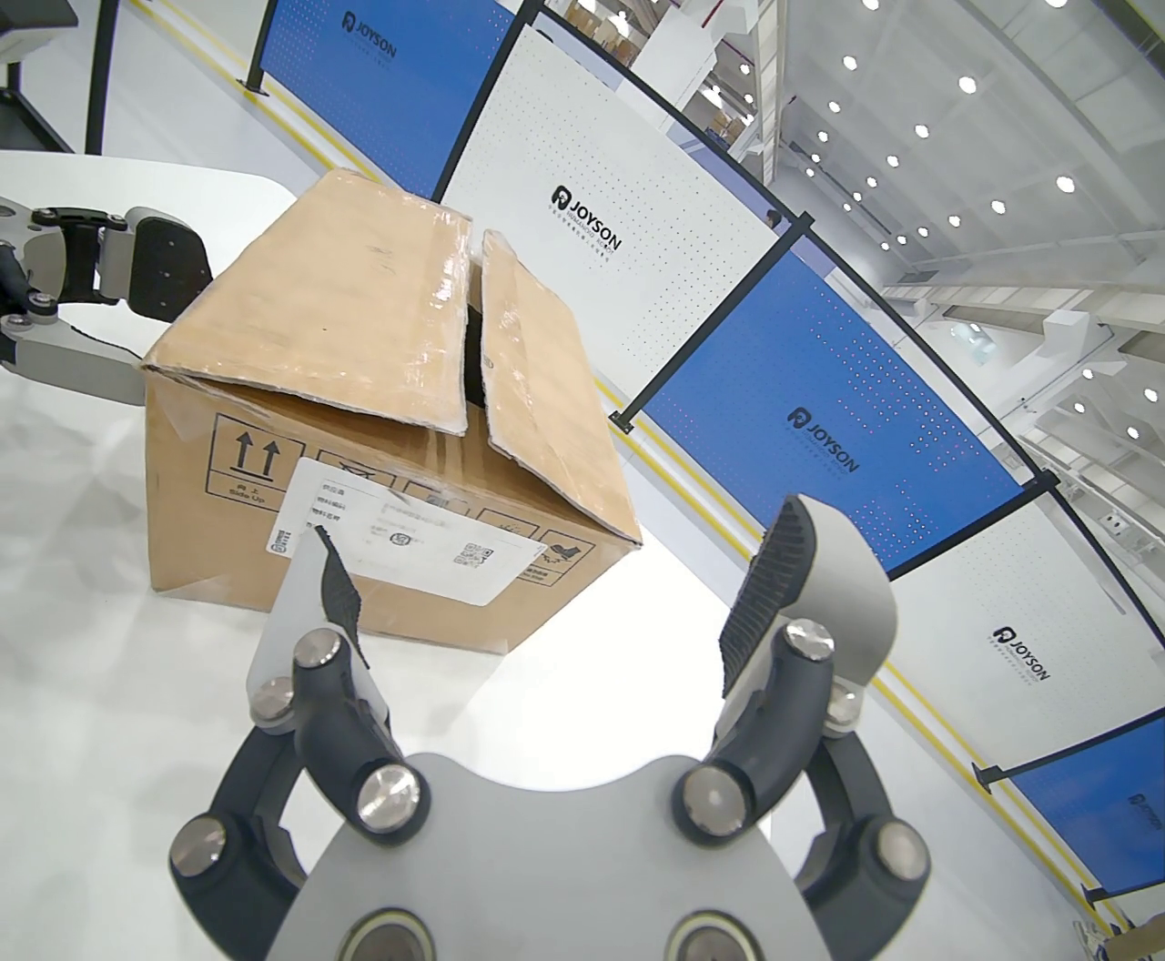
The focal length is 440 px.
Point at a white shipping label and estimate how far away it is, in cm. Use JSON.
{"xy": [386, 535], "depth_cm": 24.3}
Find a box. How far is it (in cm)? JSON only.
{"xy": [329, 348], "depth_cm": 21.1}
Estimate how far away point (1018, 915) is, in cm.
173.8
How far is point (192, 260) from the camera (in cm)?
23.9
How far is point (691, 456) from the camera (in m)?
2.288
